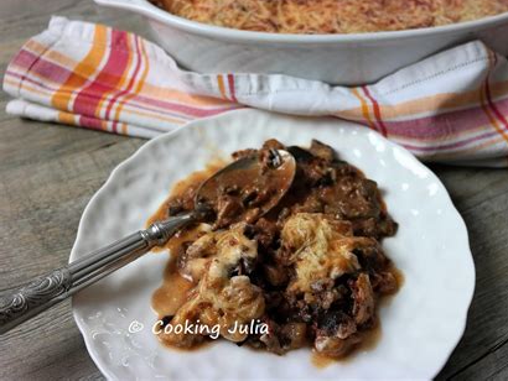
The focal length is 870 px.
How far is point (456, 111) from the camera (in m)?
0.64
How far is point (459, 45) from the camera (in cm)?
64.4
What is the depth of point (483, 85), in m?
0.65
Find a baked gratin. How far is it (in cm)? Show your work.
Position in the image: (283, 261)
Edge pixels: (154, 306), (394, 224)
Apparent size = √((394 − 154)² + (306 − 224)²) = 254 px
Actual size ≈ 15.0 cm
Distance = focal length × actual size ÷ apparent size = 870 × 15.0 ÷ 254 = 51.4 cm
